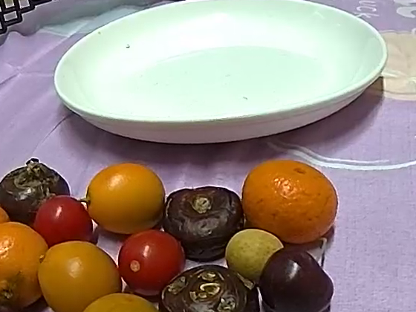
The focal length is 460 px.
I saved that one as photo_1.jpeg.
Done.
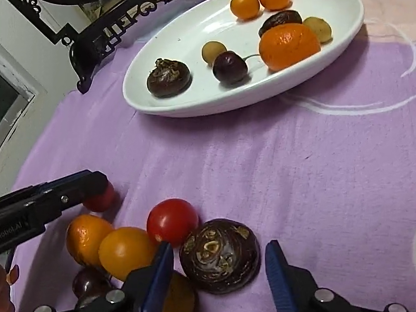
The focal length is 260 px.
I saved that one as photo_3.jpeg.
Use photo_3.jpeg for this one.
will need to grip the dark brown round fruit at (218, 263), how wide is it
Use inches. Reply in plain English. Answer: 1.6 inches or so.
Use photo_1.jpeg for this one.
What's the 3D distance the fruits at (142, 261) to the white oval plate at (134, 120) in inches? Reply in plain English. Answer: It's about 3.8 inches.
